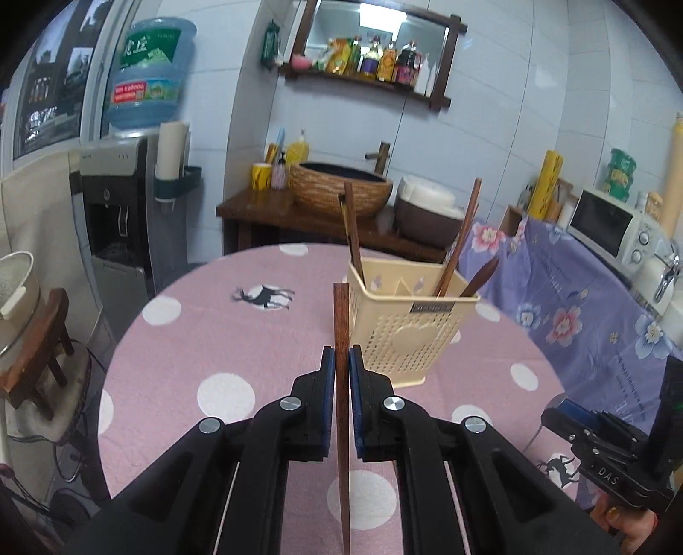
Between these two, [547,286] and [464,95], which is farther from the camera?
[464,95]

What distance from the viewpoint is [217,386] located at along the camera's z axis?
0.893 ft

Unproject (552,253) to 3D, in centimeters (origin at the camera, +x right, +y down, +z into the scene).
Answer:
(85.8, -13.4, 81.2)

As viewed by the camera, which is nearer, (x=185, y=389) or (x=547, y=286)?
(x=185, y=389)

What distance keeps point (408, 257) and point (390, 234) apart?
10.5 cm

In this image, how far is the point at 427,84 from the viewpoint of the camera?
2.706 ft

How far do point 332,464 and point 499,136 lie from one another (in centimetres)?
142.8

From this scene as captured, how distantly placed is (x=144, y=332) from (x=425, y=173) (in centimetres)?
122.7

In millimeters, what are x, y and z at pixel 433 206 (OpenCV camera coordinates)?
(273, -240, 727)

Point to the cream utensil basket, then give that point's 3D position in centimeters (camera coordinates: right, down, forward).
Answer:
[410, 337], at (7.2, 5.4, 26.8)

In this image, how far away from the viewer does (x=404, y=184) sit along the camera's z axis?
77.0cm

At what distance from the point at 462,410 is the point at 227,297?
405 mm

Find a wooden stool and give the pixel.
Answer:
(39, 342)

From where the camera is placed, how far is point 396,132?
1.023m

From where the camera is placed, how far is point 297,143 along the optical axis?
100.9 centimetres

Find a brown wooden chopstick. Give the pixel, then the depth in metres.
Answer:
[342, 325], 0.116 metres

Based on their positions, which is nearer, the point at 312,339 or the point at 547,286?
the point at 312,339

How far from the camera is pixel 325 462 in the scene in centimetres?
22.7

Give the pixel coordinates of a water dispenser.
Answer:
(124, 205)

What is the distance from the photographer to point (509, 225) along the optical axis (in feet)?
3.811

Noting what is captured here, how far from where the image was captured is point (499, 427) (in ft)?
0.938
